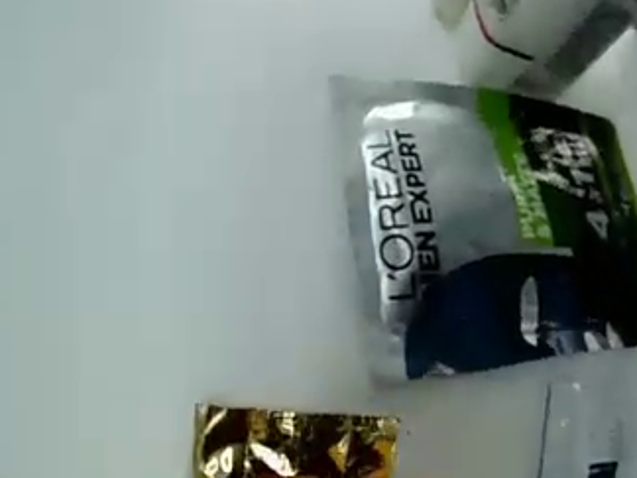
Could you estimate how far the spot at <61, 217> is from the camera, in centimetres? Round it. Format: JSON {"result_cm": 13}
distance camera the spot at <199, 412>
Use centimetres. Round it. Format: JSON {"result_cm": 11}
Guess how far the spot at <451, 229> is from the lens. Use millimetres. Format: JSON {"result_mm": 141}
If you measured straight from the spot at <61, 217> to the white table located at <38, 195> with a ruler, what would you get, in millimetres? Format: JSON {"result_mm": 16}
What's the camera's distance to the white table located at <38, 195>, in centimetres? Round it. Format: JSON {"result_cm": 13}
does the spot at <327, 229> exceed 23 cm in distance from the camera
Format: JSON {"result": false}
